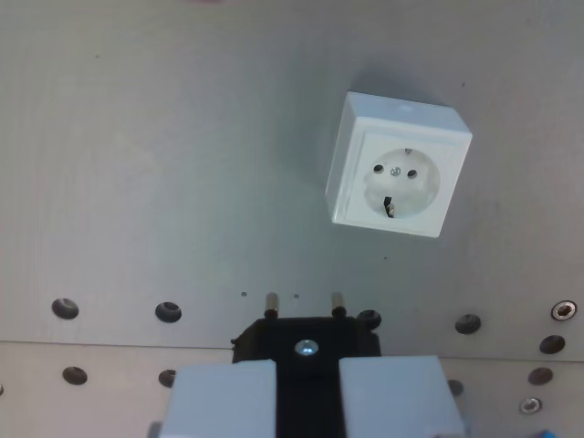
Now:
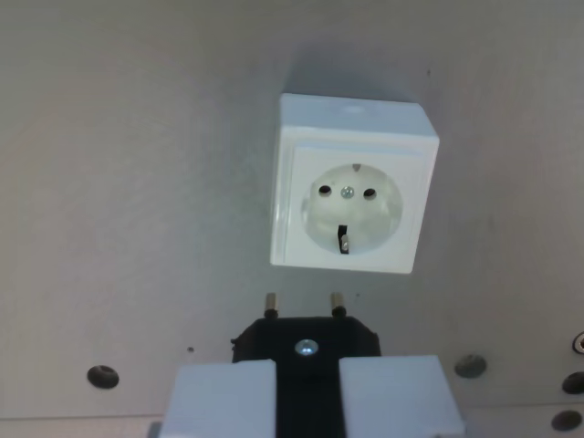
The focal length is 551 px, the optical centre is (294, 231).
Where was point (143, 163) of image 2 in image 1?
[230, 137]
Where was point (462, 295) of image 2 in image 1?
[468, 264]
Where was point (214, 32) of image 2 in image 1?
[302, 39]
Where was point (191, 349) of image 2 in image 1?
[244, 294]
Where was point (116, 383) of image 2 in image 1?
[178, 318]
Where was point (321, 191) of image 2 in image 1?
[375, 169]
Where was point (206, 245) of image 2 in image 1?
[270, 207]
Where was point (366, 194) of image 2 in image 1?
[409, 174]
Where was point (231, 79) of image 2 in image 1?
[309, 77]
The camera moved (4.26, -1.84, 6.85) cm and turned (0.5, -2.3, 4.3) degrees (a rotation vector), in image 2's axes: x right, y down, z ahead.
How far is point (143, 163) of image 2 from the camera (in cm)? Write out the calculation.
In image 1: (230, 137)
Lens distortion: small
Without the rotation = (230, 137) rotated by (-0.5, 2.3, -4.3) degrees = (246, 147)
Disparity in x = 246 − 143 = 103 px
Pixels from centre = 246 − 294 = -48 px
Depth = (focal length × move right − pixels from centre × move ahead) ÷ disparity = (551 × 4.26 − (-48) × 6.85) ÷ 103 = (2347.26 − (-328.8)) ÷ 103 = 2676.06 ÷ 103 = 26.0 cm
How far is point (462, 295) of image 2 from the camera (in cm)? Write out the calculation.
In image 1: (468, 264)
Lens distortion: small
Without the rotation = (468, 264) rotated by (-0.5, 2.3, -4.3) degrees = (495, 255)
Disparity in y = 255 − 295 = -40 px
Pixels from centre = 255 − 231 = 24 px
Depth = (focal length × move down − pixels from centre × move ahead) ÷ disparity = (551 × (-1.84) − 24 × 6.85) ÷ (-40) = (-1013.84 − 164.4) ÷ (-40) = -1178.24 ÷ (-40) = 29.5 cm
